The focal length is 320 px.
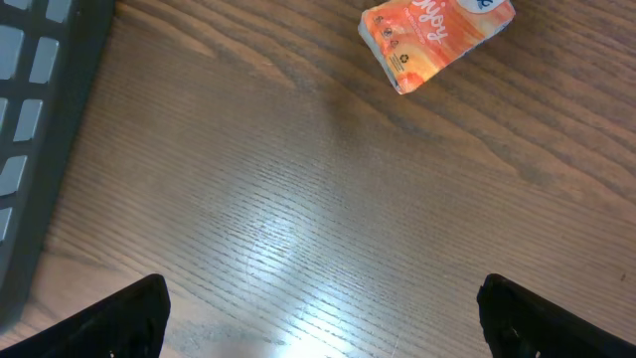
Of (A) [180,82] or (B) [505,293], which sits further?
(A) [180,82]

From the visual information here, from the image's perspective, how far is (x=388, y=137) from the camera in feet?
0.721

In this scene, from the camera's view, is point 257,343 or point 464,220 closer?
point 464,220

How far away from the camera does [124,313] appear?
7.6 centimetres

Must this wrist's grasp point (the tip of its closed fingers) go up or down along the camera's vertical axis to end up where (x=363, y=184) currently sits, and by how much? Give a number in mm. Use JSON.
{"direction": "up", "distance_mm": 30}

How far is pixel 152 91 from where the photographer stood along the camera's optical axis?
0.232 meters

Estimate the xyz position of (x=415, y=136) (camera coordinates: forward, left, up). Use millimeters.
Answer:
(218, -64, 29)

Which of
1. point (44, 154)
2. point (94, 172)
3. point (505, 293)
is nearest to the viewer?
point (505, 293)

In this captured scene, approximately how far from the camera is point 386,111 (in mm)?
217

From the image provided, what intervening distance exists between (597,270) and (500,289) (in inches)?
7.78

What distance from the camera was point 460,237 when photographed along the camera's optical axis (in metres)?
0.224

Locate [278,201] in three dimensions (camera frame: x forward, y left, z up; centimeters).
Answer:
(23.4, 3.0, -1.6)

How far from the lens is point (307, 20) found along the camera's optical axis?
0.214 metres

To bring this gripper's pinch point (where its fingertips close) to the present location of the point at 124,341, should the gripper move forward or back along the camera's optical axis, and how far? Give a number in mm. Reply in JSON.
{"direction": "back", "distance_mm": 18}

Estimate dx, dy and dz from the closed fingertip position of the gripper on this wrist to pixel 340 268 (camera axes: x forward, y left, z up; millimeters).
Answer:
(141, -15, -32)

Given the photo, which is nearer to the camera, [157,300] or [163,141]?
[157,300]

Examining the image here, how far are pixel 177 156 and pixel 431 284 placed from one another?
0.680ft

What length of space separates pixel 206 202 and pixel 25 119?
0.114 meters

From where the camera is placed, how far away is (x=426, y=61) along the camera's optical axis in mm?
182

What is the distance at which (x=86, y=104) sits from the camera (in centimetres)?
23.8

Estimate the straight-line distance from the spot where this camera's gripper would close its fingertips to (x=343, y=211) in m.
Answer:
0.136

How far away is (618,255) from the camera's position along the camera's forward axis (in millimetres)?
215

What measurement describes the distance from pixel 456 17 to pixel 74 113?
258 millimetres

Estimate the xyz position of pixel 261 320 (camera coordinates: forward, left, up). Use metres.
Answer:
(0.249, 0.046, -0.109)

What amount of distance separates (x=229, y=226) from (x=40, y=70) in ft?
0.476

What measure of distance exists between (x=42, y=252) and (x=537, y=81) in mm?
389

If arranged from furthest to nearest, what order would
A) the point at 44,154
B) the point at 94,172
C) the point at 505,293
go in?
the point at 94,172 → the point at 44,154 → the point at 505,293
